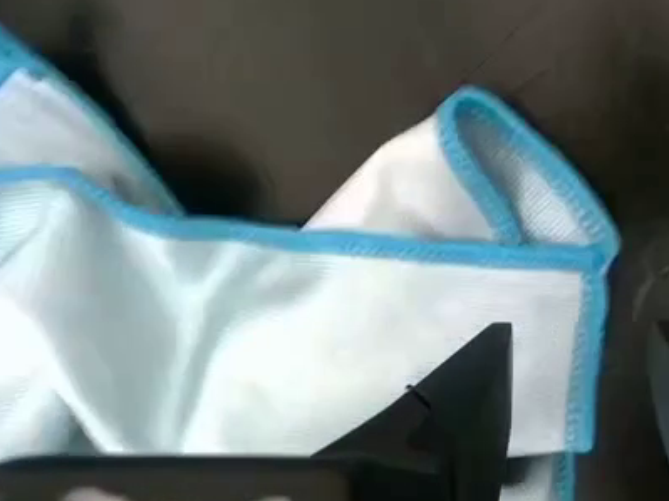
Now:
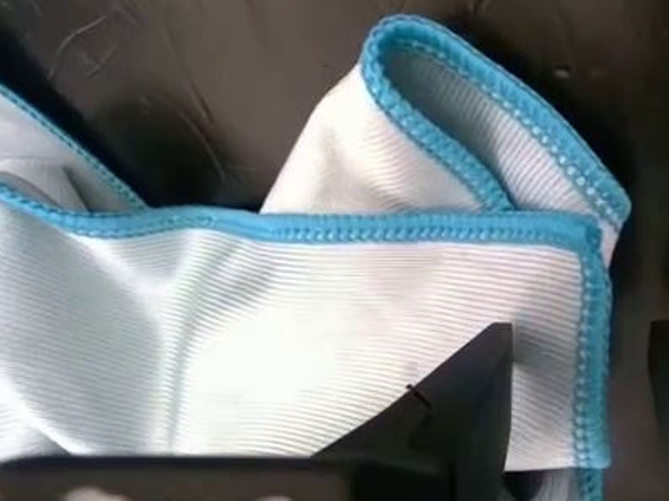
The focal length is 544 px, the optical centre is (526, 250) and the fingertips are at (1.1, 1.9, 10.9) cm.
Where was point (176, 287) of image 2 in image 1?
[211, 287]
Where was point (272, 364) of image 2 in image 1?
[292, 366]
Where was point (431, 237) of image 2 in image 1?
[456, 259]
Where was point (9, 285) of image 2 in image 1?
[62, 270]
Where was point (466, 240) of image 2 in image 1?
[486, 264]
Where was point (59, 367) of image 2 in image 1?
[94, 350]
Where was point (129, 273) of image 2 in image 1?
[169, 270]
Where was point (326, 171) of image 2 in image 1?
[372, 201]
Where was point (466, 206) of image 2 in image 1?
[487, 239]
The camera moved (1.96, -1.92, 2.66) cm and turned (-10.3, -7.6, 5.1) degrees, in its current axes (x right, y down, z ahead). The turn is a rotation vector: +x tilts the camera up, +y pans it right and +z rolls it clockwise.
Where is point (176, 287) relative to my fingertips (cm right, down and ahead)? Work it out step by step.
In image 1: (211, 287)
Lens distortion: small
Without the rotation = (211, 287) rotated by (10.3, 7.6, -5.1) degrees = (301, 213)
Disparity in x = 301 - 176 = 125 px
Pixels from centre = 301 - 526 = -225 px
Depth = (focal length * move right - pixels from centre * move ahead) / disparity = (544 * 1.96 - (-225) * 2.66) / 125 = (1066.24 - (-598.5)) / 125 = 1664.74 / 125 = 13.3 cm
Right of the camera = (x - centre x) * depth / focal length = (176 - 526) * 13.3 / 544 = -8.6 cm
Down from the camera = (y - centre y) * depth / focal length = (287 - 250) * 13.3 / 544 = 0.9 cm
Offset = (right, down, depth) - fingertips = (-8.6, 0.9, 13.3) - (1.1, 1.9, 10.9) = (-9.7, -1.0, 2.4) cm
Between the fingers? no
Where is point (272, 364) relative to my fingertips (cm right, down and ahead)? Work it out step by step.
In image 1: (292, 366)
Lens distortion: small
Without the rotation = (292, 366) rotated by (10.3, 7.6, -5.1) degrees = (384, 279)
Disparity in x = 384 - 272 = 112 px
Pixels from centre = 384 - 526 = -142 px
Depth = (focal length * move right - pixels from centre * move ahead) / disparity = (544 * 1.96 - (-142) * 2.66) / 112 = (1066.24 - (-377.72)) / 112 = 1443.96 / 112 = 12.9 cm
Right of the camera = (x - centre x) * depth / focal length = (272 - 526) * 12.9 / 544 = -6.0 cm
Down from the camera = (y - centre y) * depth / focal length = (364 - 250) * 12.9 / 544 = 2.7 cm
Offset = (right, down, depth) - fingertips = (-6.0, 2.7, 12.9) - (1.1, 1.9, 10.9) = (-7.1, 0.8, 2.0) cm
Between the fingers? no
